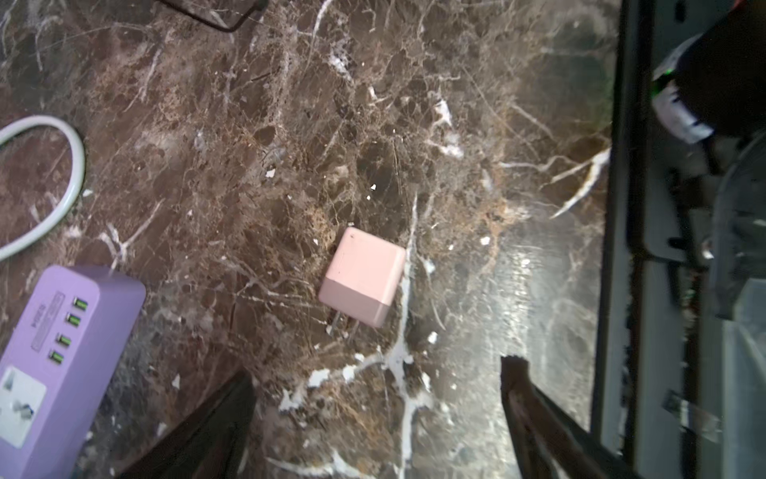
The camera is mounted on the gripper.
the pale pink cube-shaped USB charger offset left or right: left by 0.8 centimeters
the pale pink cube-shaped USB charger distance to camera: 15.5 centimeters
